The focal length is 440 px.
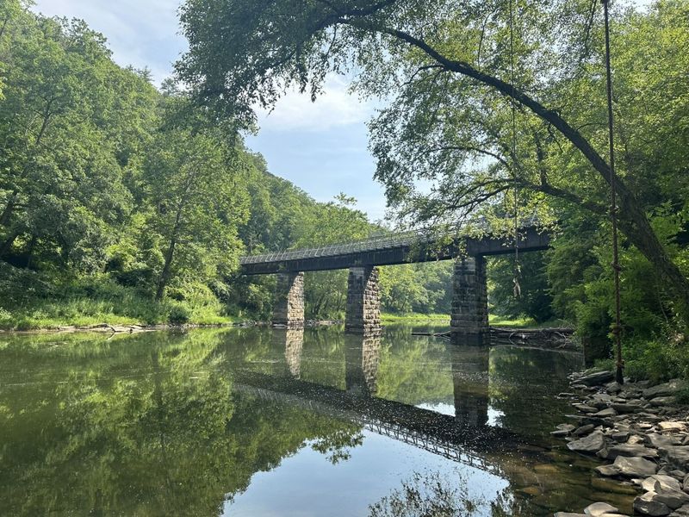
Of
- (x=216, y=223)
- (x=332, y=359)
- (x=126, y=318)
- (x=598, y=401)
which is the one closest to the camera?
(x=598, y=401)

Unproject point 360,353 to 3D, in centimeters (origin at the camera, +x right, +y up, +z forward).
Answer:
(92, -549, 2519)

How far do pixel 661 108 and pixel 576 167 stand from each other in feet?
10.6

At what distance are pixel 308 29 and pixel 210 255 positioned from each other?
3569 cm

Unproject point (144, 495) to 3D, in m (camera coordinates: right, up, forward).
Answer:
(-2.61, -3.09, 5.70)

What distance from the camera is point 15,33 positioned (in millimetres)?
54500

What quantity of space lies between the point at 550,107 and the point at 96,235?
2988 centimetres

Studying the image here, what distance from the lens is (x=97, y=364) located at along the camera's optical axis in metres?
16.6

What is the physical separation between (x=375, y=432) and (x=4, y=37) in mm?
51650

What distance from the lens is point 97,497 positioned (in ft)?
18.3

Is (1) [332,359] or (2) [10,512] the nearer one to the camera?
(2) [10,512]

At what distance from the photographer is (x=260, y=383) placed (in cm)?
1453

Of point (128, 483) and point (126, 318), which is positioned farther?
point (126, 318)

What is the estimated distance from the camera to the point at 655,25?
70.6 feet

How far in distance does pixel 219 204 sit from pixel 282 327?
52.7 ft

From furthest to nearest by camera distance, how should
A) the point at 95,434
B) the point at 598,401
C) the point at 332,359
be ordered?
the point at 332,359 → the point at 598,401 → the point at 95,434

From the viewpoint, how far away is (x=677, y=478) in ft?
19.0

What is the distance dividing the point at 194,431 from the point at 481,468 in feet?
17.9

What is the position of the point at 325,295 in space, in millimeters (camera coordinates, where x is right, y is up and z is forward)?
(-2925, -5525, 65875)

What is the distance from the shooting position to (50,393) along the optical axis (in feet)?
38.3

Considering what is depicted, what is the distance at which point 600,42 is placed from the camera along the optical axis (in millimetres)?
13664

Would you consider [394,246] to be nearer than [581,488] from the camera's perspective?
No

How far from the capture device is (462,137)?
54.1ft
